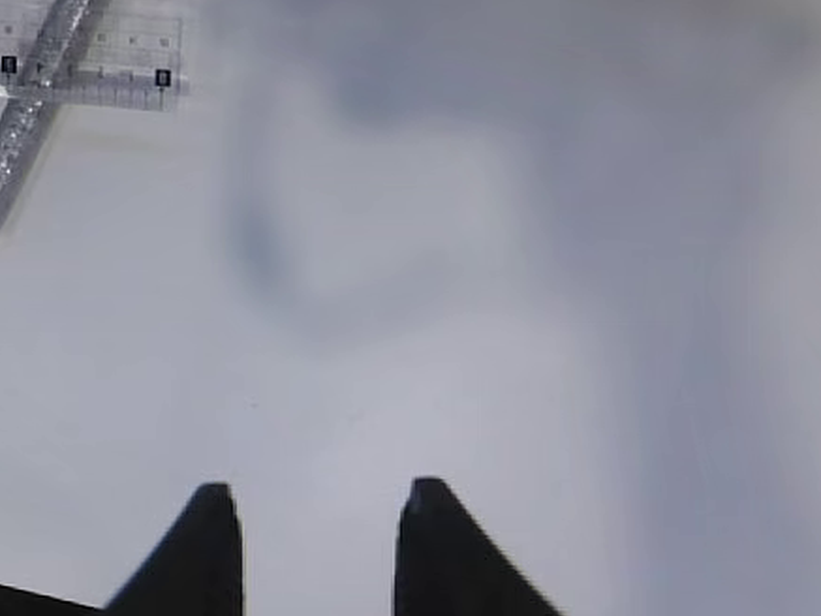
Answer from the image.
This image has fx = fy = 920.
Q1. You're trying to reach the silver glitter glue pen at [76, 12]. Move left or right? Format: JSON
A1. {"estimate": "left"}

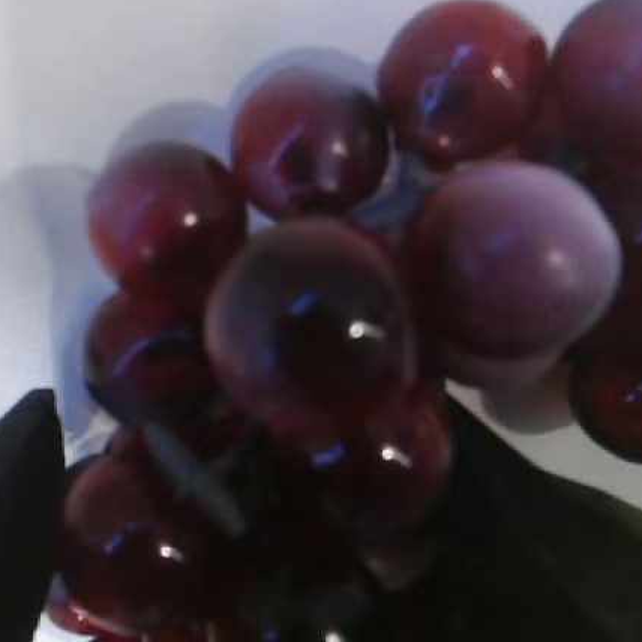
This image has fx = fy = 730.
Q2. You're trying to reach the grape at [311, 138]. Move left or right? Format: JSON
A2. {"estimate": "right"}

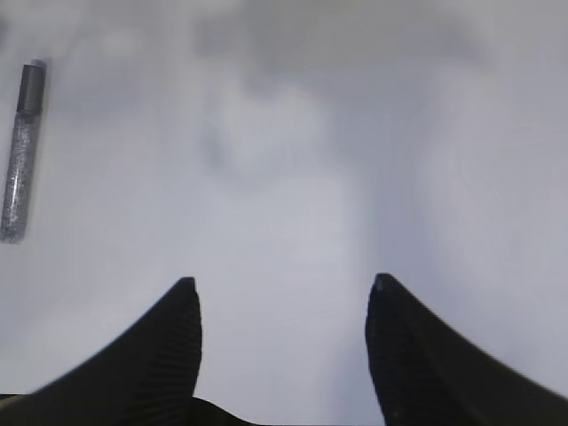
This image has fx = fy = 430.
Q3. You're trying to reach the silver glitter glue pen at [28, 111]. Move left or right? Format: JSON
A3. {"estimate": "left"}

